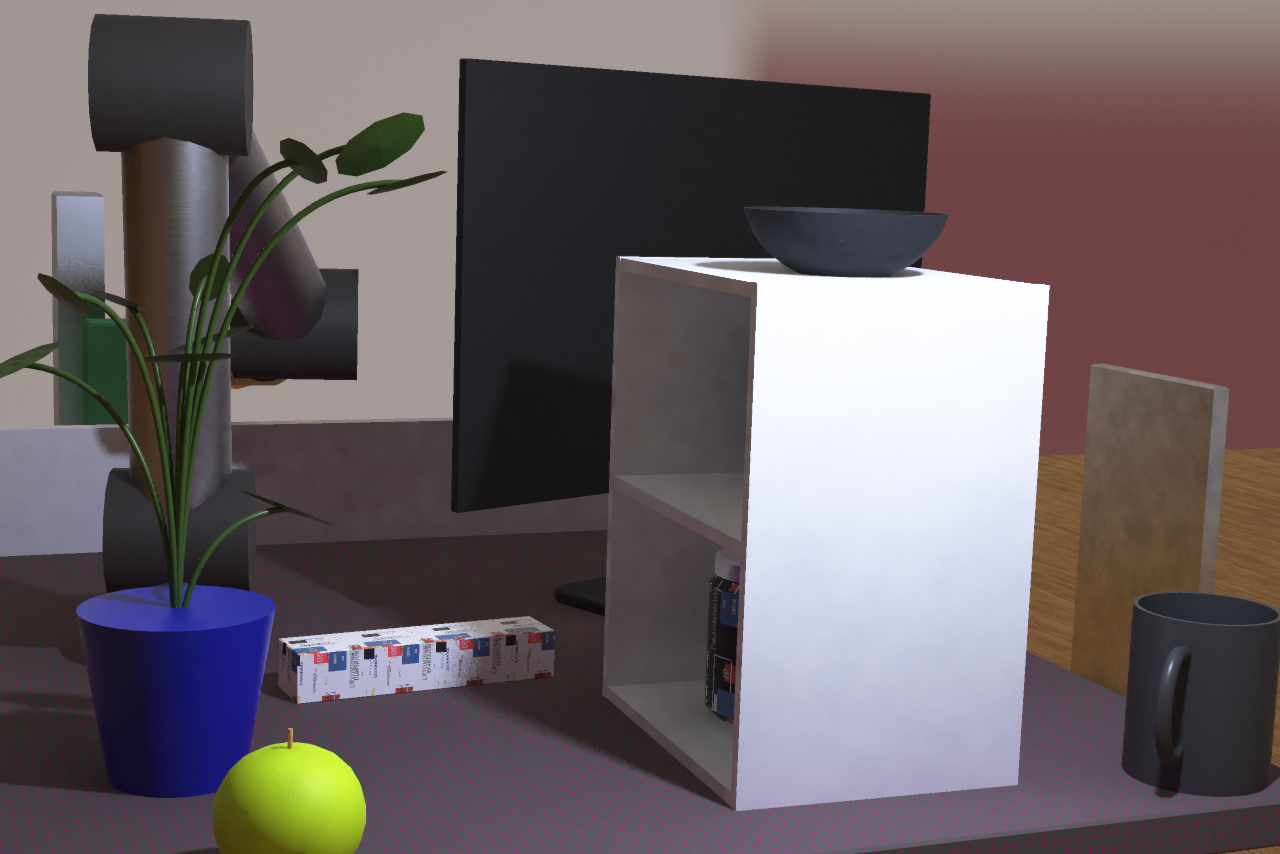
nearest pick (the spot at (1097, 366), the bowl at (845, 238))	bowl at (845, 238)
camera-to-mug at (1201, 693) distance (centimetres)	115
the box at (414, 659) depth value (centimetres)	132
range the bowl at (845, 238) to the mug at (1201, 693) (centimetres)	35
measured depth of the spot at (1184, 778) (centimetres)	116
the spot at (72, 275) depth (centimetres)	260
